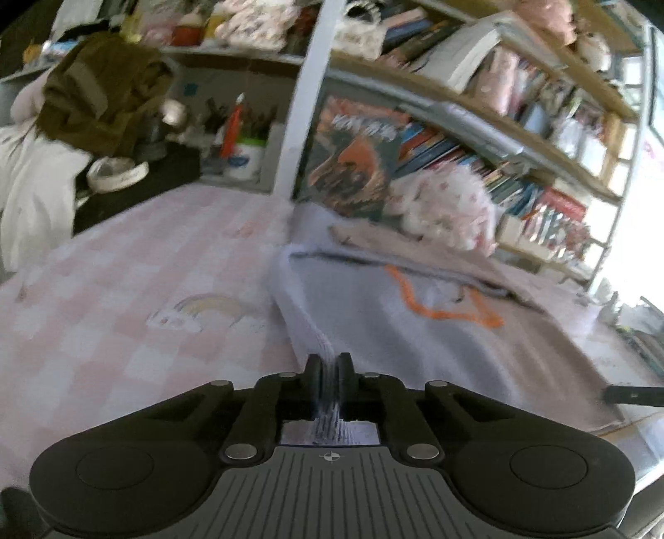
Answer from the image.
> The pink checked table at (124,290) — depth in inches? Round it. Tell me briefly.
About 8 inches from the camera.
